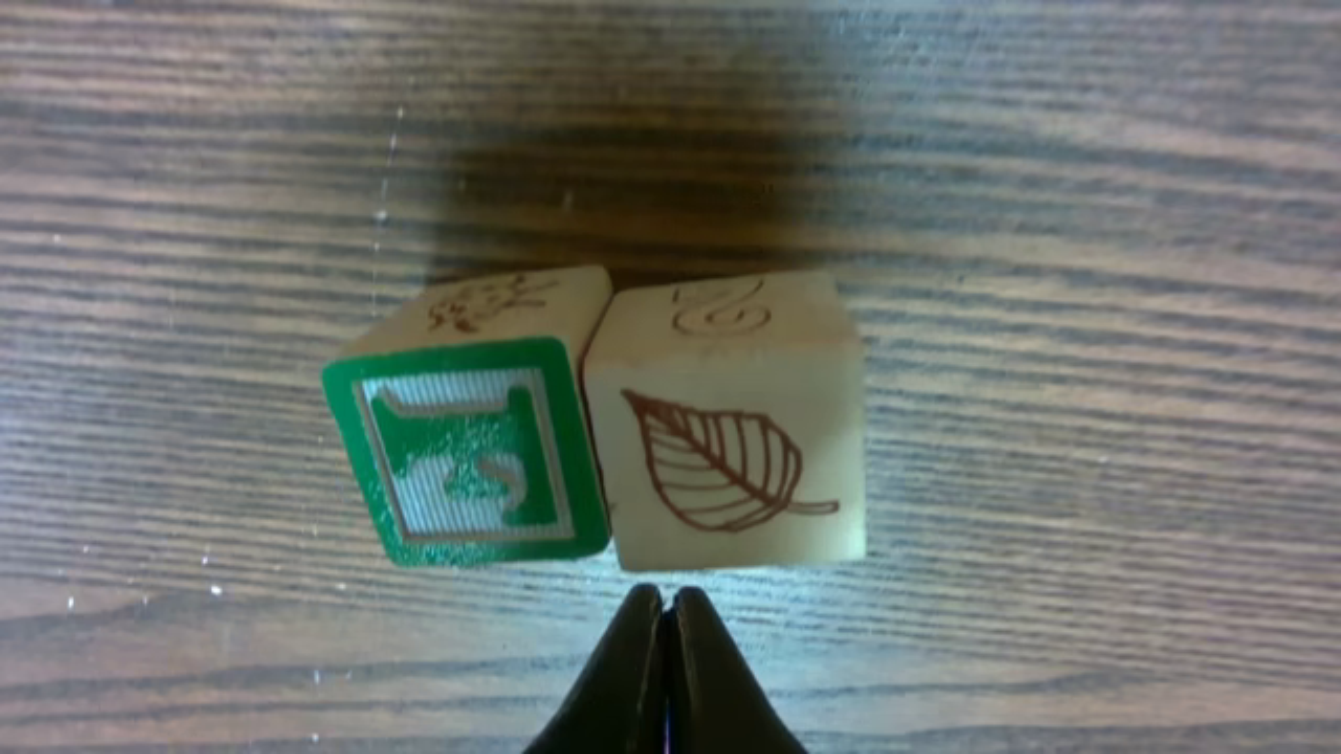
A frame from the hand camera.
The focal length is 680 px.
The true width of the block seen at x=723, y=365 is 1.2 inches.
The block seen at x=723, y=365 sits 2.9 inches from the camera.
